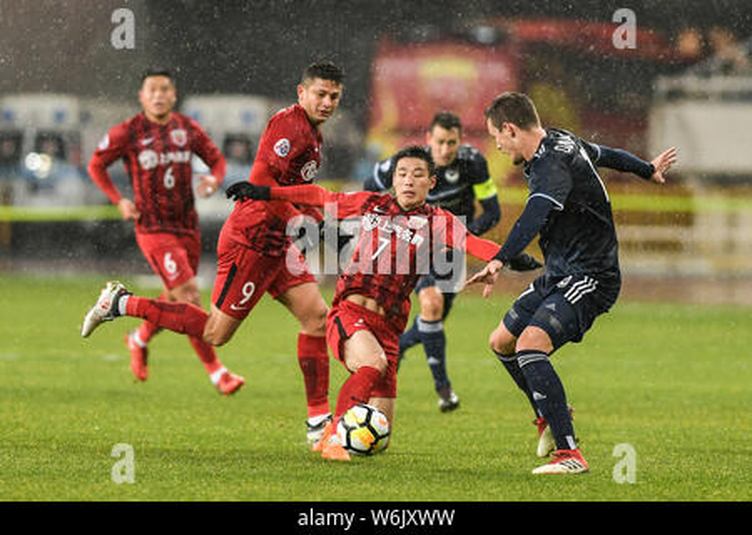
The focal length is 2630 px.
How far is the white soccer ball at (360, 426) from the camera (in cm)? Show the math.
Opposite edges: (338, 430), (390, 430)
Real span ≈ 27.0 cm
Span in pixels = 390 - 338 = 52 px
Distance = focal length · real span / span in pixels = 2630 · 27.0 / 52 = 1365.6 cm
